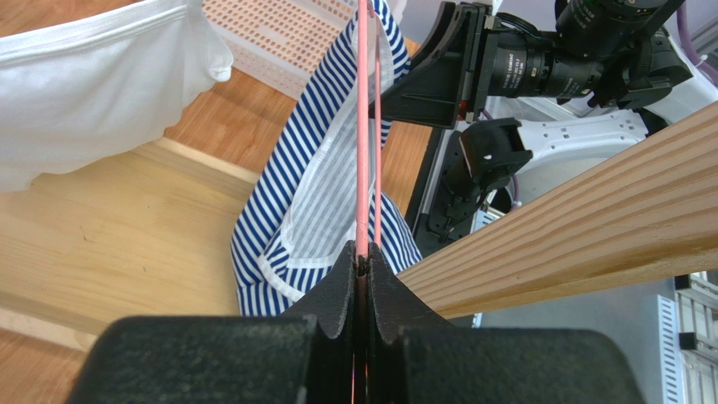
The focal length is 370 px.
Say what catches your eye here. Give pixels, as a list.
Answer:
- pink hanger (364, 126)

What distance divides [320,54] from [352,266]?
570mm

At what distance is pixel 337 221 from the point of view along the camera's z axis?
0.386 m

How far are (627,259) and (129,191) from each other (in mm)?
497

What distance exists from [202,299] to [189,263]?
0.047m

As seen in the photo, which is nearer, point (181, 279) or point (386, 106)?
point (386, 106)

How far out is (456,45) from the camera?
0.296 m

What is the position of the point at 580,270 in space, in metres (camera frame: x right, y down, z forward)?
(0.081, 0.024, 0.135)

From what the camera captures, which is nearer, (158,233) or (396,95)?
(396,95)

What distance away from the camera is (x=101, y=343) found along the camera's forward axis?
0.033 meters

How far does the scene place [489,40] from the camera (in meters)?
0.288

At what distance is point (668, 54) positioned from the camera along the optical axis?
0.316 metres

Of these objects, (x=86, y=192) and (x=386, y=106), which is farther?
(x=86, y=192)

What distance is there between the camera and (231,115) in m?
0.528

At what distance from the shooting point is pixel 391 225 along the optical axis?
468mm

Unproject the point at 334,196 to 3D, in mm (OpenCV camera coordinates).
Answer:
(-31, -10, 372)

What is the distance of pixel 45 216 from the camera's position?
1.335ft

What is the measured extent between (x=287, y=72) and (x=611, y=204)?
0.424 metres
